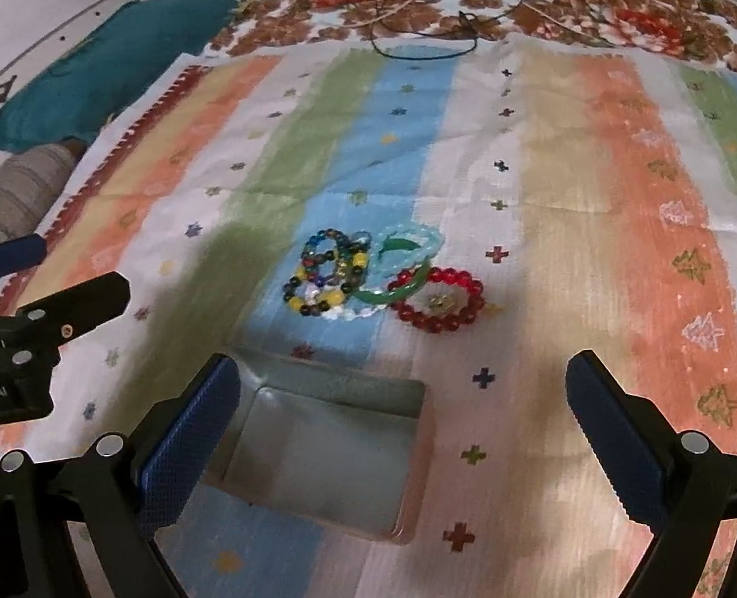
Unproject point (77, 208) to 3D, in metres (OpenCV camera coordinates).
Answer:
(-0.477, -0.127, 0.536)

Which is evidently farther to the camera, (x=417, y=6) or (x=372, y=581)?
(x=417, y=6)

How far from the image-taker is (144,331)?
0.36 meters

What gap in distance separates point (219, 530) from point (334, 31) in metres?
0.84

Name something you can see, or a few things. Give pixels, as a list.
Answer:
- red bracelet (445, 306)

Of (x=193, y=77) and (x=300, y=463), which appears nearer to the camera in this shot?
(x=300, y=463)

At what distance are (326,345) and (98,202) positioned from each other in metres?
0.47

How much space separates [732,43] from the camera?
444mm

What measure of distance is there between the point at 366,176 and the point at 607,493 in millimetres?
374

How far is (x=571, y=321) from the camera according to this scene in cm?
29.2

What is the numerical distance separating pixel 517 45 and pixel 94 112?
80.5 cm

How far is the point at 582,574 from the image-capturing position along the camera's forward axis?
185 millimetres

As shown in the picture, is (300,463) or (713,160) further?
(713,160)

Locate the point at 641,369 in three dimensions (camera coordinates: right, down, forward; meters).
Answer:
(0.200, 0.059, 0.256)

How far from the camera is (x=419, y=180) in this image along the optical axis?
0.41 m

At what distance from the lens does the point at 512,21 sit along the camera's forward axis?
1.976ft

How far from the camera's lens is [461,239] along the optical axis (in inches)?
14.08

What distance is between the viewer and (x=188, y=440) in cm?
8.6
